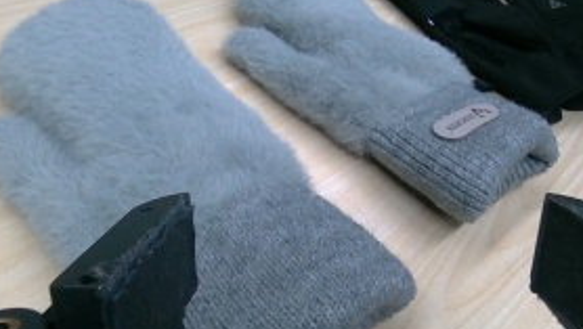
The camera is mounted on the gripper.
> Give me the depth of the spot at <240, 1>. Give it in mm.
297
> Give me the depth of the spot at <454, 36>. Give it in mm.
317
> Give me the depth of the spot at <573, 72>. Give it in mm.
283
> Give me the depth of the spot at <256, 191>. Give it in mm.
169
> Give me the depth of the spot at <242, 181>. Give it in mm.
171
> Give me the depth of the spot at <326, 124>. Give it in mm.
233
